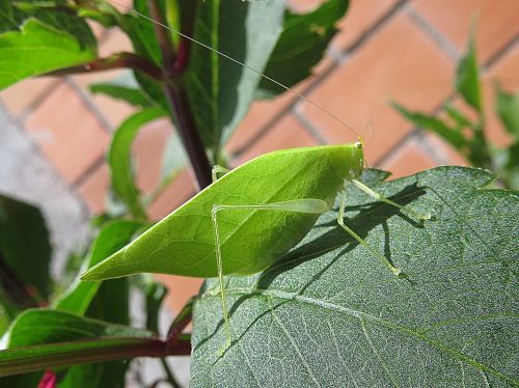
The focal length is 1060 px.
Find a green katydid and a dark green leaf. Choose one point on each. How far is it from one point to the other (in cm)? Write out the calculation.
Green katydid: at (247, 219), depth: about 18.0 cm
Dark green leaf: at (63, 328), depth: about 18.6 cm
Difference in the image plane: about 3.8 cm
Depth difference = 18.6 - 18.0 = 0.6 cm
Distance = sqrt(difference in the image plane^2 + depth difference^2) = sqrt(3.8^2 + 0.6^2) = 3.8 cm
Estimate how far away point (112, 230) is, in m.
0.204
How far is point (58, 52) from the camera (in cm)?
19.6
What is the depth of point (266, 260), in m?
0.175
